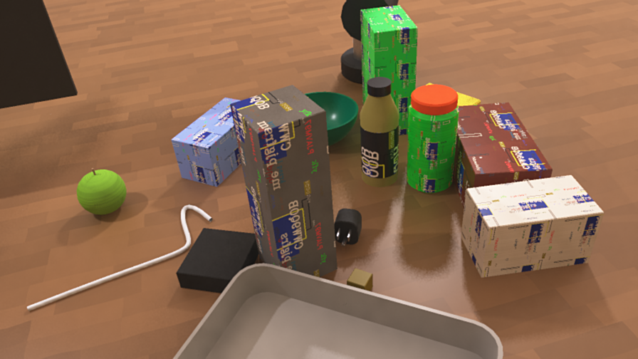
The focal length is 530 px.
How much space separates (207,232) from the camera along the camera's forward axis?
0.630 m

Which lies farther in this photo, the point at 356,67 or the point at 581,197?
the point at 356,67

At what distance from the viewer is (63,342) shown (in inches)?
21.45

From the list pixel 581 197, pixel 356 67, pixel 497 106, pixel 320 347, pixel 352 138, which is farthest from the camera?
pixel 356 67

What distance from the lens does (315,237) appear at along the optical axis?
0.556 metres

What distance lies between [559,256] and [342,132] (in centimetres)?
34.0

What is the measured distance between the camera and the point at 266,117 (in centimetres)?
47.8

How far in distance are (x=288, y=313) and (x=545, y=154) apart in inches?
17.48

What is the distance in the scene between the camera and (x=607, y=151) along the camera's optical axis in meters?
0.748

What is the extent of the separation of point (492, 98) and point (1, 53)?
2.389 ft

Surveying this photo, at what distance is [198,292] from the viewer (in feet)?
1.929

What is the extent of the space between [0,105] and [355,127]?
0.501m

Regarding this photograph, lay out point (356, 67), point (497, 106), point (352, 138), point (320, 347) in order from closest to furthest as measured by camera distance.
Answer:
1. point (320, 347)
2. point (497, 106)
3. point (352, 138)
4. point (356, 67)

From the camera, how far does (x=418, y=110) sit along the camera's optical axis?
2.083 feet

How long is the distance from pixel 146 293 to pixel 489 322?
37.0 cm

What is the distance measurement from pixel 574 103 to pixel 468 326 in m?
0.541

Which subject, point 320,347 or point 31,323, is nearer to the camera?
point 320,347

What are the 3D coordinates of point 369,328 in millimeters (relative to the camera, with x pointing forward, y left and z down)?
(528, -51, 149)

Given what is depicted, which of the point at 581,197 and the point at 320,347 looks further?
the point at 581,197

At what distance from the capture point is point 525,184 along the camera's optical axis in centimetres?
58.3

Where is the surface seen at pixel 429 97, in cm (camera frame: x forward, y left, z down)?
(63.5, -13.2, -9.8)

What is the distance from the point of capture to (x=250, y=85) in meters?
1.008

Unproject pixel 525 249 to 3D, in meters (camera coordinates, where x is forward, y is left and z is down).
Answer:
(0.556, -0.218, 0.074)
